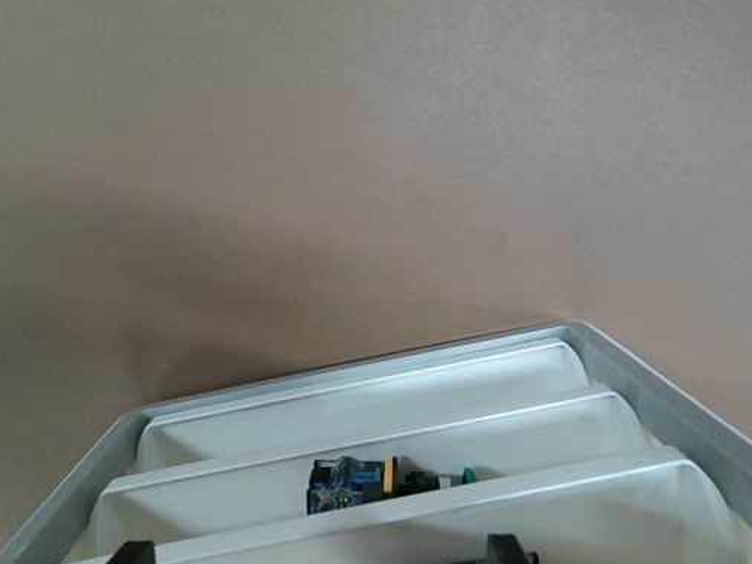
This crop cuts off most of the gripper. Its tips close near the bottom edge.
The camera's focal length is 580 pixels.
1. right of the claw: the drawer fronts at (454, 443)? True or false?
true
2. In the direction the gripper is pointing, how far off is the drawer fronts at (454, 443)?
0.11 metres
